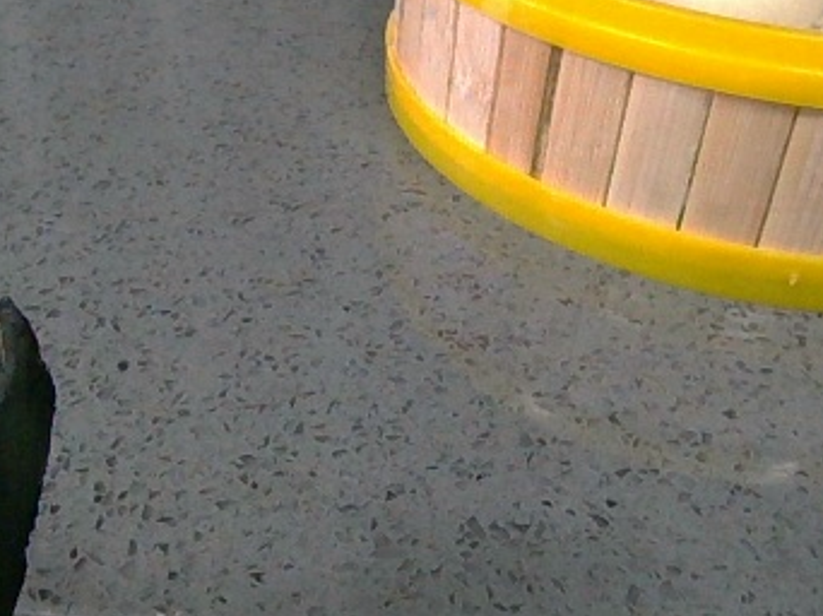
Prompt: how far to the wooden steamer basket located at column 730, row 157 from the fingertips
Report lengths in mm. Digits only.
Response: 138

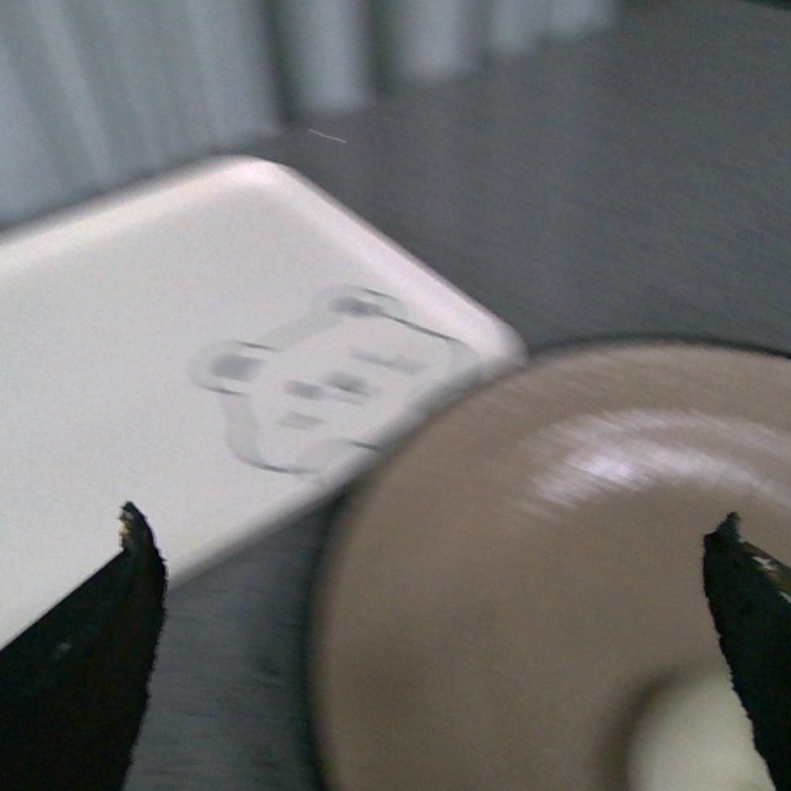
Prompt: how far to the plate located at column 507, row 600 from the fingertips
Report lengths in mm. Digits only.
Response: 124

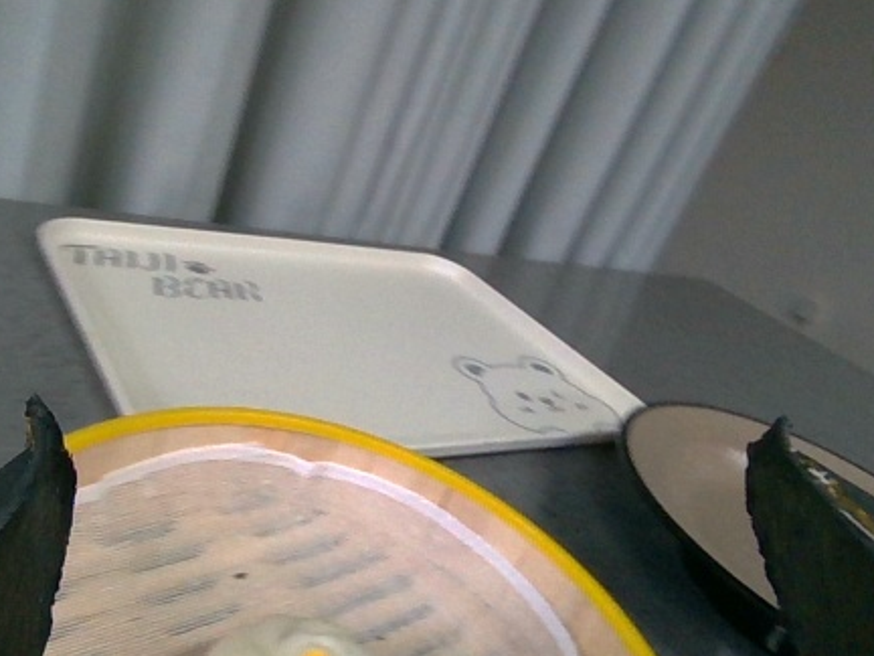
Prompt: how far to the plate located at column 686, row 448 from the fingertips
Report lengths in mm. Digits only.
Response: 437

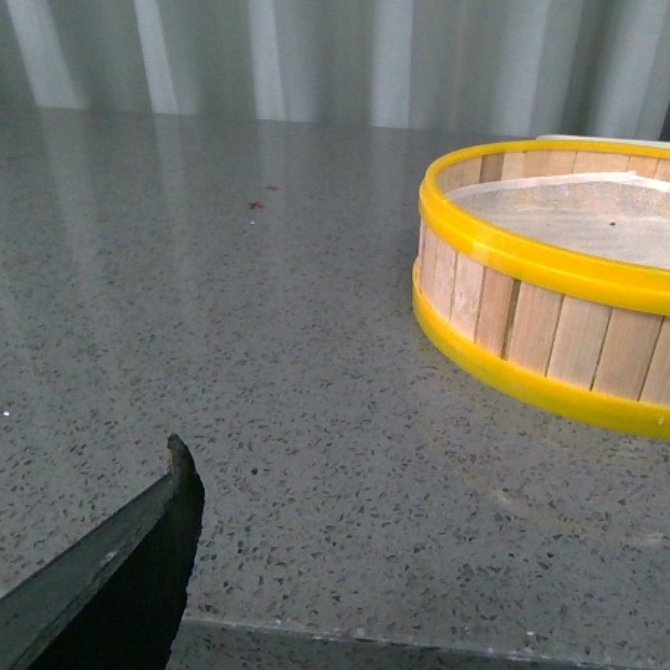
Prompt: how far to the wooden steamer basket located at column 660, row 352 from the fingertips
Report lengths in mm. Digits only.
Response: 145

